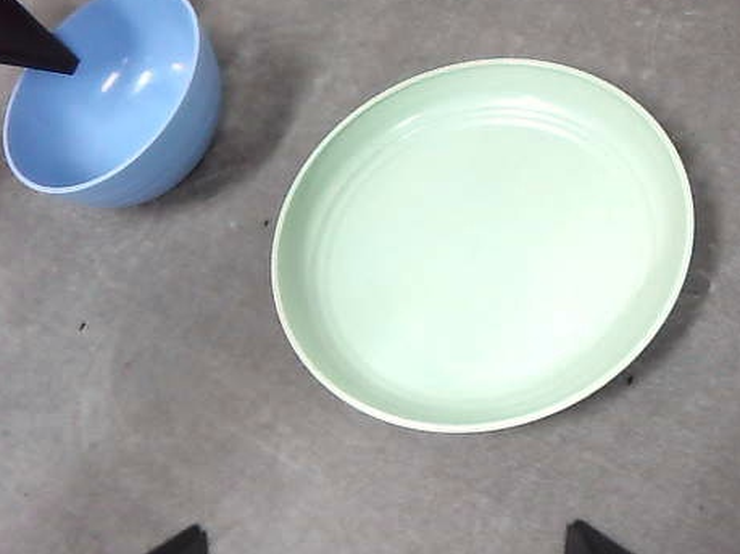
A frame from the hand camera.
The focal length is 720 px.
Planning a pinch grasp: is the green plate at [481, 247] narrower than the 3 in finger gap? nope
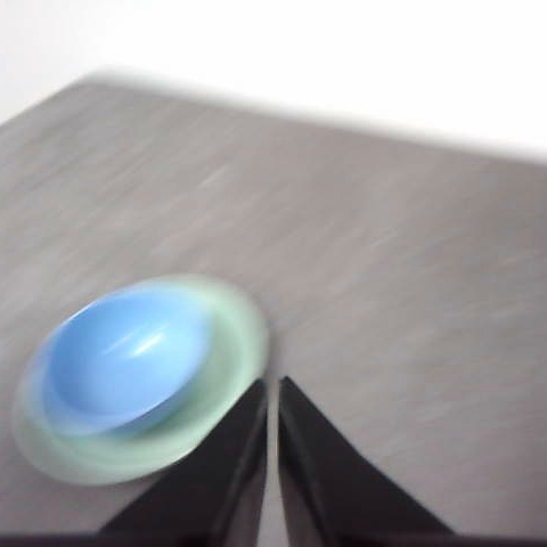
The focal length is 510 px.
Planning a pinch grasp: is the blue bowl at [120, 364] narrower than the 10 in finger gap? yep
